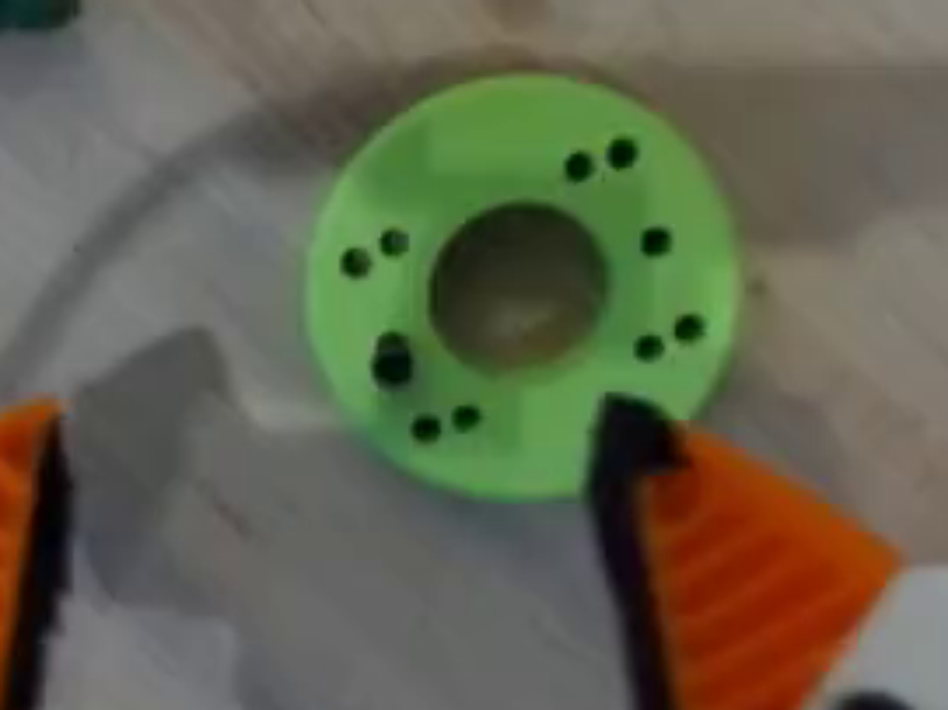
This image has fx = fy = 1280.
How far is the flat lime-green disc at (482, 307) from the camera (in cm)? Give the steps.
True size ≈ 8.8 cm
Edge pixels: (335, 406), (702, 162)
Size in the image = √((702 - 335)² + (406 - 162)²) = 441 px
Distance = focal length × true size / size in the image = 1280 × 8.8 / 441 = 25.5 cm
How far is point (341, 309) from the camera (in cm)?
26.1
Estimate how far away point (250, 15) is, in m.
0.271
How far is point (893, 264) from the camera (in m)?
0.272
